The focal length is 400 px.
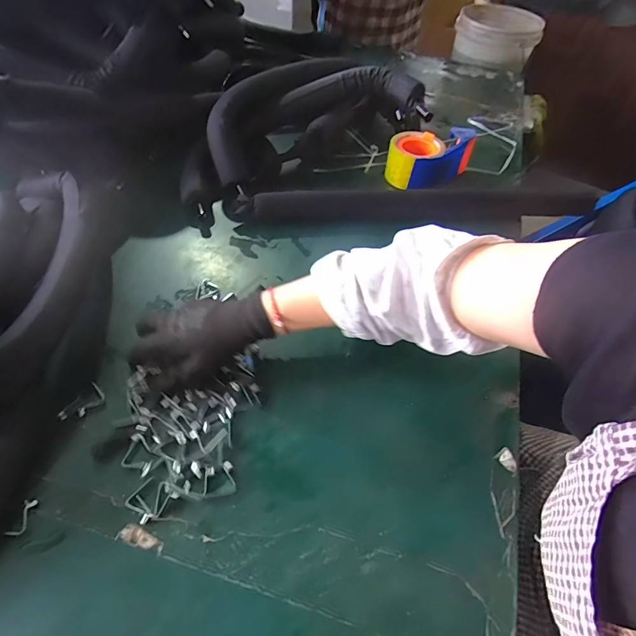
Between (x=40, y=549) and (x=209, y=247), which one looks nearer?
(x=40, y=549)

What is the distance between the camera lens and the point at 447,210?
0.677m

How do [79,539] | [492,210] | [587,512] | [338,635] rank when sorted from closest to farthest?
[587,512]
[338,635]
[79,539]
[492,210]

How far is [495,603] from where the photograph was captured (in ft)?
1.089

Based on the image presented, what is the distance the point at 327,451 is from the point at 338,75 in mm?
617

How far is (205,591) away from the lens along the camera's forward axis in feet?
1.076

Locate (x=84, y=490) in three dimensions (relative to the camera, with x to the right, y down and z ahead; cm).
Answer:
(-21.8, 16.1, 37.1)

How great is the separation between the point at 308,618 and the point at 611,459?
10.05 inches

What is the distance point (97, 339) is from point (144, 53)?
456 mm

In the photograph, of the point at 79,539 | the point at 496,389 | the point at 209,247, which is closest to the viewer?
the point at 79,539

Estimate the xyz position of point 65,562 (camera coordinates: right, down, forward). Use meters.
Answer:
(-0.214, 0.207, 0.337)

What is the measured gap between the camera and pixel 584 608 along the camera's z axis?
0.230 m

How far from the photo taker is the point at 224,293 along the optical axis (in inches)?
21.03

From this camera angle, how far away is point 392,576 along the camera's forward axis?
13.36 inches

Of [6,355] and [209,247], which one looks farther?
[209,247]

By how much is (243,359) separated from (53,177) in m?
0.415

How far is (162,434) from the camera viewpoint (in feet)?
1.322

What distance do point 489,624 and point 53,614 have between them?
350 millimetres

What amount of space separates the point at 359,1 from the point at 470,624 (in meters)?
1.455

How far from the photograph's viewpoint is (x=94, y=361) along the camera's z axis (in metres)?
0.447

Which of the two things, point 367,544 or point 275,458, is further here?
point 275,458

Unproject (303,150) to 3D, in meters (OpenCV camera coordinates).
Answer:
(-0.026, -0.297, 0.703)

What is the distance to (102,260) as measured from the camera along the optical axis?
1.775 ft
